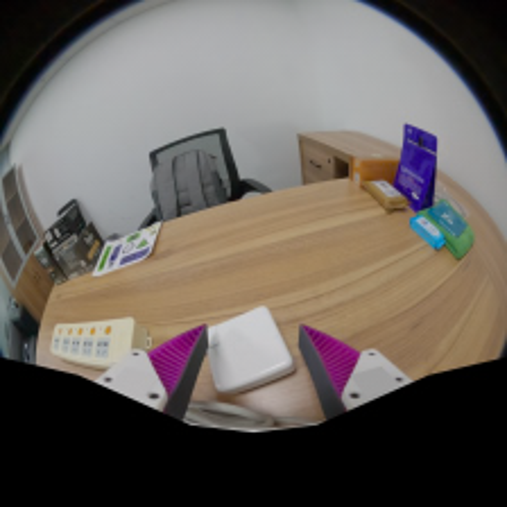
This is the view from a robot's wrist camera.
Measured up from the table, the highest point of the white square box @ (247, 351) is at 3 cm.
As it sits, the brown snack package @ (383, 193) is 3 cm tall.
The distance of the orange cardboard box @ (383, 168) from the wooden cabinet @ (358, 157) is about 7 cm.
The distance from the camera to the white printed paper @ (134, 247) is 41 cm.
